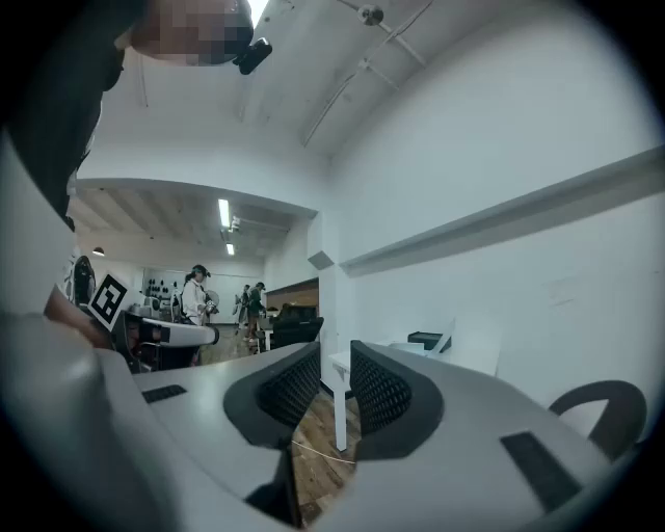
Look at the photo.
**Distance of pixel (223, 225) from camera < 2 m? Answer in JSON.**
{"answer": false}

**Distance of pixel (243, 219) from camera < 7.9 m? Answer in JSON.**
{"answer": true}

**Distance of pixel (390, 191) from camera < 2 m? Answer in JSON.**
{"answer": true}

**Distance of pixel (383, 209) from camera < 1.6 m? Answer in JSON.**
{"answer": true}

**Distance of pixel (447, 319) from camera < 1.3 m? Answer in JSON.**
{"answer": true}

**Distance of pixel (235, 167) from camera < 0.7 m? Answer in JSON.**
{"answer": false}

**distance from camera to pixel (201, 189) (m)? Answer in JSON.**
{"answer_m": 1.28}

